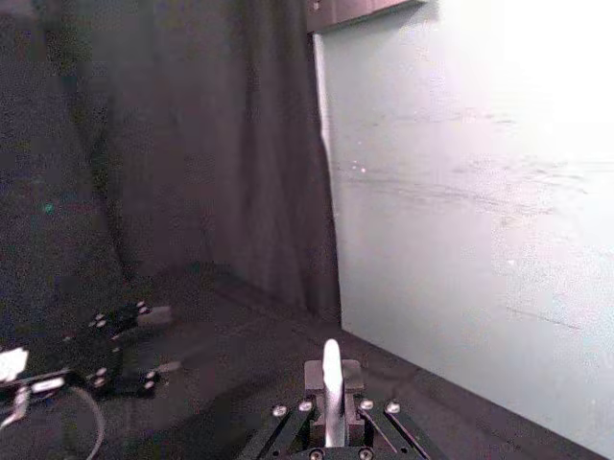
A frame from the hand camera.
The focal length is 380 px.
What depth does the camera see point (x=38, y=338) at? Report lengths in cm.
63.0

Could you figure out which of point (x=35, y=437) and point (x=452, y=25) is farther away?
point (x=452, y=25)

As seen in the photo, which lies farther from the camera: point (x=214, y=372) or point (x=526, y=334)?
point (x=526, y=334)

